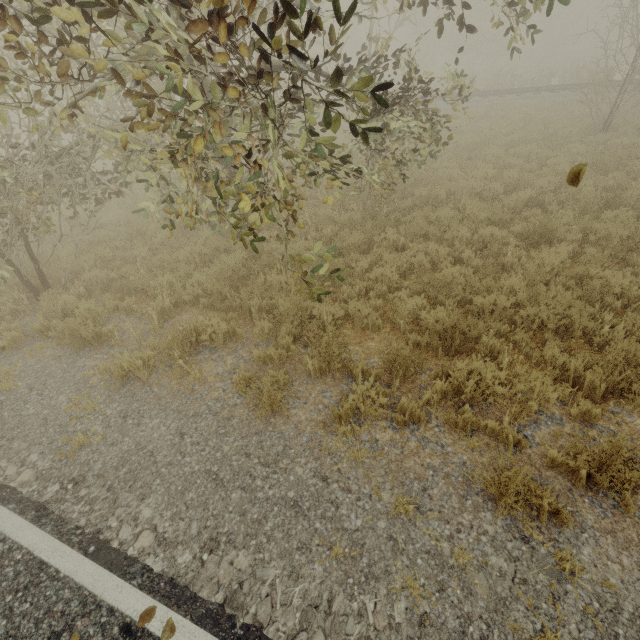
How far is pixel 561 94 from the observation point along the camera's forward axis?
19500 millimetres

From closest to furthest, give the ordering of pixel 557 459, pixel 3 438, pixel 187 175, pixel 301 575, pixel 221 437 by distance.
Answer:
pixel 187 175
pixel 301 575
pixel 557 459
pixel 221 437
pixel 3 438

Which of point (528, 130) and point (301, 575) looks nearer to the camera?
point (301, 575)

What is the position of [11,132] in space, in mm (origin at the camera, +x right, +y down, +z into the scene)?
(-6123, -3722, 6352)

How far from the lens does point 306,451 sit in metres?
3.90

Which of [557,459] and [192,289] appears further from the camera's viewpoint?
[192,289]

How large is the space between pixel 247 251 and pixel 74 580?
5.92 meters

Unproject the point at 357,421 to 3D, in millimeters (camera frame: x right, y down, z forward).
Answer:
(486, 1316, 4148)

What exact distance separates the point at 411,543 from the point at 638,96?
26.9 metres

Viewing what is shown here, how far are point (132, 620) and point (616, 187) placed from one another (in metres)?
13.6

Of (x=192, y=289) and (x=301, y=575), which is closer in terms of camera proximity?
(x=301, y=575)

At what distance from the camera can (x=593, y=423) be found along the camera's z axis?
3848mm

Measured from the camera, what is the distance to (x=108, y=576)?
117 inches

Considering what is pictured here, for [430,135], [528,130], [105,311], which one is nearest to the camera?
[105,311]

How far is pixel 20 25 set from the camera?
2.68 metres

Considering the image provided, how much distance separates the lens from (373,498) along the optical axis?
3.42 m

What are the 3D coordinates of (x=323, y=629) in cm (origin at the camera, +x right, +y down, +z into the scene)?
(3, 257, 265)

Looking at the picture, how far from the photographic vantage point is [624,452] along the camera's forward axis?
3027 mm

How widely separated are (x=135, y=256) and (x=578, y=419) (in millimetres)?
10158

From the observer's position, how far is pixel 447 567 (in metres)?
2.91

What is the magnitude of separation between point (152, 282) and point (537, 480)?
24.4ft

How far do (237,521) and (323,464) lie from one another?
42.4 inches

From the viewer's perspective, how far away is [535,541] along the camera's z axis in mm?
2998
